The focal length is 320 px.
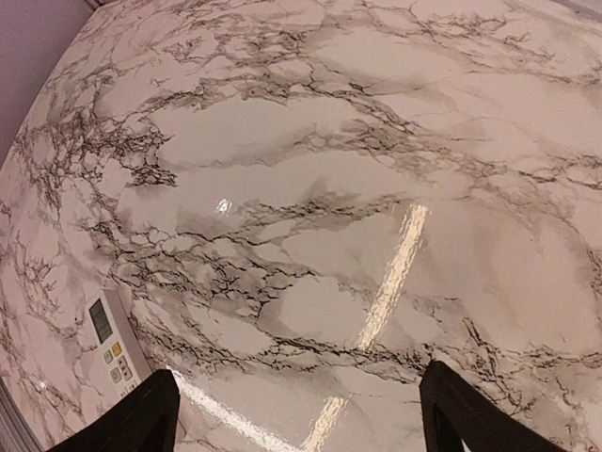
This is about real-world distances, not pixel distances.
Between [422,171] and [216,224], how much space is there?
0.526 ft

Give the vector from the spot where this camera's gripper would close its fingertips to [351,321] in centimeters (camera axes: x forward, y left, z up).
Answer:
(10.6, -3.5, -1.2)

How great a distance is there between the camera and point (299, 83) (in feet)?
0.874

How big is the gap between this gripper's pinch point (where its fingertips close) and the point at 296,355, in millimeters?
117

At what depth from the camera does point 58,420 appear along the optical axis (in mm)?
260

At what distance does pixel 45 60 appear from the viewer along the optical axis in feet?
1.756

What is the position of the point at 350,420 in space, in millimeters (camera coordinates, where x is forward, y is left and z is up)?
(181, -37, -127)

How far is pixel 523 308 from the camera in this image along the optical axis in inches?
6.48

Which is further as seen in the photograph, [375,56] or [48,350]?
[48,350]

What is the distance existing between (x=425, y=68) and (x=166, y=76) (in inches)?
11.15

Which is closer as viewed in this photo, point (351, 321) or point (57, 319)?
point (351, 321)

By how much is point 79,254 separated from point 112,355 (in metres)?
0.135

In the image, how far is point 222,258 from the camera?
0.243m

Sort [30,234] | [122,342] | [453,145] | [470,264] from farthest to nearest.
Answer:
[30,234], [122,342], [453,145], [470,264]

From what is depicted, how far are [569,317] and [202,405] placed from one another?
26.8cm

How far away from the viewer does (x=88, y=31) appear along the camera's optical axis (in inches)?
19.78

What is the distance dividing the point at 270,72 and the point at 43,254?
357 millimetres

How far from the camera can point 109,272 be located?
11.06 inches

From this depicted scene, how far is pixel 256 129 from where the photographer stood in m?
0.266

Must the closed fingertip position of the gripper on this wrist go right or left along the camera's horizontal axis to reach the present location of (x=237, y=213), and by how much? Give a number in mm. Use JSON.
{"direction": "left", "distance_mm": 46}

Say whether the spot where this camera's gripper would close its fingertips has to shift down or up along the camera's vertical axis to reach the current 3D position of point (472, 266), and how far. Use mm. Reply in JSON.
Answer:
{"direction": "up", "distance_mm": 24}

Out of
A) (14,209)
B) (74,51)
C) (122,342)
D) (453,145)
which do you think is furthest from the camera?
(74,51)

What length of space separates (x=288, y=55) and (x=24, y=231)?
44.1cm

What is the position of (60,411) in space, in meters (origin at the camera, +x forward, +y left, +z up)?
(0.261, 0.267, -0.214)

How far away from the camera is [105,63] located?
16.22 inches

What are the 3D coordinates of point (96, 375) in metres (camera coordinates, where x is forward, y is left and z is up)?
(0.255, 0.194, -0.149)

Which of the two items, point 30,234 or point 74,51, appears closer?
point 30,234
